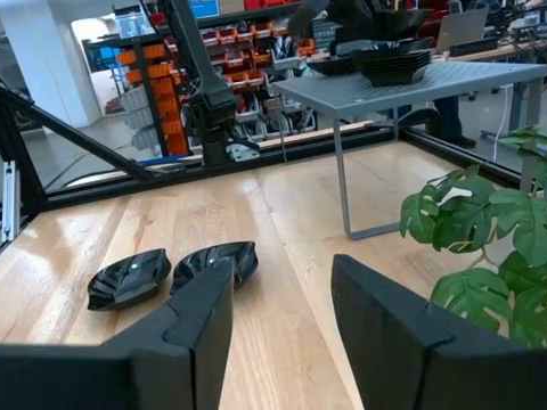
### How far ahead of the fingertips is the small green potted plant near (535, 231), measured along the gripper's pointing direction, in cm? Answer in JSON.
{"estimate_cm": 11.3}

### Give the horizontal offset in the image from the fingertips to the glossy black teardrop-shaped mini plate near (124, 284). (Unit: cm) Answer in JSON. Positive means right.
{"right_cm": -13.1}

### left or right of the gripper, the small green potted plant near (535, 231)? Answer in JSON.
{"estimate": "right"}

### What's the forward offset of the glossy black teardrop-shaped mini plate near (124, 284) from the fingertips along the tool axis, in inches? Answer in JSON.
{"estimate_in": 9.0}

